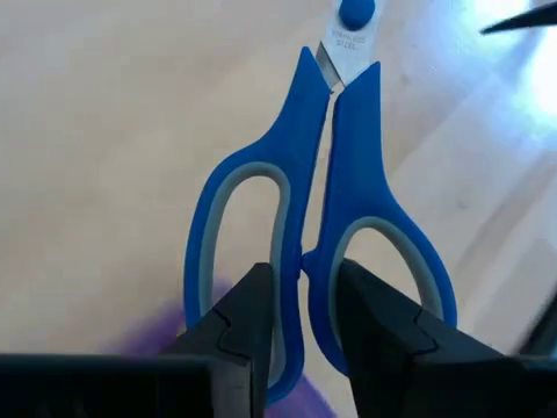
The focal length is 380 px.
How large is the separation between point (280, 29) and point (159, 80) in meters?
0.11

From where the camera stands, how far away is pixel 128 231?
0.794ft

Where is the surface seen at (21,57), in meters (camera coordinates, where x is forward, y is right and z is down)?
(0.239, -0.172, -0.101)

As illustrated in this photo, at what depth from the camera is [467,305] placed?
1.054ft

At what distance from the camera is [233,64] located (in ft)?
0.95

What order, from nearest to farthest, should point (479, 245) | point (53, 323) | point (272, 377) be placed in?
point (272, 377) → point (53, 323) → point (479, 245)

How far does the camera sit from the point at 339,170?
103 millimetres

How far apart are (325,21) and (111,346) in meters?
0.30

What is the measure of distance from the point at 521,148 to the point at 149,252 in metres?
0.36

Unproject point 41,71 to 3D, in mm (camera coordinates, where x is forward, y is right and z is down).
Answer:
(242, -160, -93)

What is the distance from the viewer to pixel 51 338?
0.22 m

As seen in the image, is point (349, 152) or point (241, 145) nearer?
point (349, 152)

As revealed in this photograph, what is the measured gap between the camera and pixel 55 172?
0.23 meters

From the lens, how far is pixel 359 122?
0.10 m

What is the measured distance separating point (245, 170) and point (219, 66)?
0.21 metres

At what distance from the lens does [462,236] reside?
33.3 cm

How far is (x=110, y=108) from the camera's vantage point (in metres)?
0.25

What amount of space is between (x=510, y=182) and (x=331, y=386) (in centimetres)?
25.2

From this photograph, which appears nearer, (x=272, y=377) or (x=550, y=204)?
(x=272, y=377)

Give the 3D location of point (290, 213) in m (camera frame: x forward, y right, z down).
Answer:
(0.099, 0.003, 0.001)

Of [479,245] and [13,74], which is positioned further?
[479,245]

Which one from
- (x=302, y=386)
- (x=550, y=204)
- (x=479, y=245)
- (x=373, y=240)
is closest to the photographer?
(x=302, y=386)

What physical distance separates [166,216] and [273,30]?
0.18 meters
